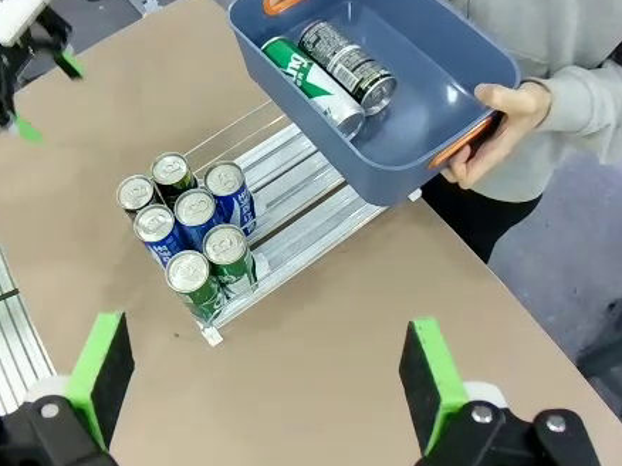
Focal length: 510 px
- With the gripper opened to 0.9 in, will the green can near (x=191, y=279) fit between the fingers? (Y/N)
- N.
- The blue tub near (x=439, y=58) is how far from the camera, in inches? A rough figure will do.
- The blue tub near (x=439, y=58) sits about 21 in away.
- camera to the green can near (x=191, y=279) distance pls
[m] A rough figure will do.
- Looks like 0.58 m.
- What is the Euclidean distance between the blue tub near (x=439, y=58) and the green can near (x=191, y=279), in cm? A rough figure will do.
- It comes to 38 cm.
